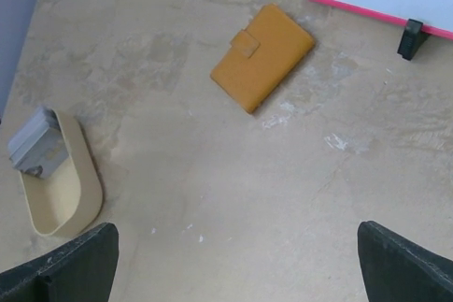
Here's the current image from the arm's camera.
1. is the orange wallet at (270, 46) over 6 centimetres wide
Yes.
